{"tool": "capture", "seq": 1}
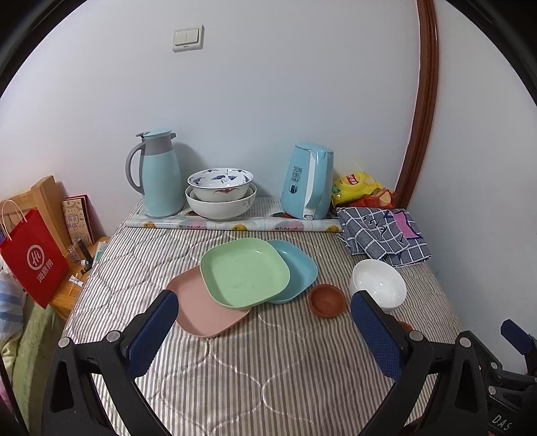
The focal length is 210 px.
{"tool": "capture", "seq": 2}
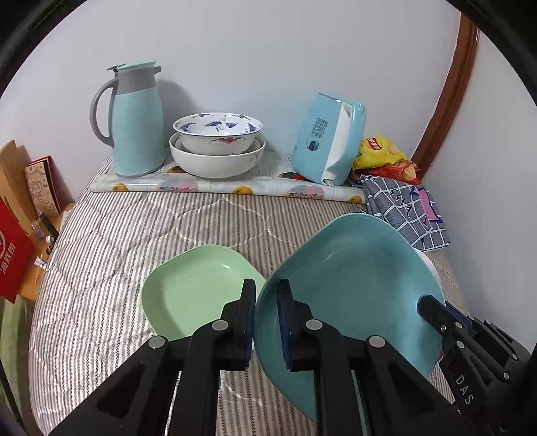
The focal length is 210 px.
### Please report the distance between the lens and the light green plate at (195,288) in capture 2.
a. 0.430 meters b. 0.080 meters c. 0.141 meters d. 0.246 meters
d

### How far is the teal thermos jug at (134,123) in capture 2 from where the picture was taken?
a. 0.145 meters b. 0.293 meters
b

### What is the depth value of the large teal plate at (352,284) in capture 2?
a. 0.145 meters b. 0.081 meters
a

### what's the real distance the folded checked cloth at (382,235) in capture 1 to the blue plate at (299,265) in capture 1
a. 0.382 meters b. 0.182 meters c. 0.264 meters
c

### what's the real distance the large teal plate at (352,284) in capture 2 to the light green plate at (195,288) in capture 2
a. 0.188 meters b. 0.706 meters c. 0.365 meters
a

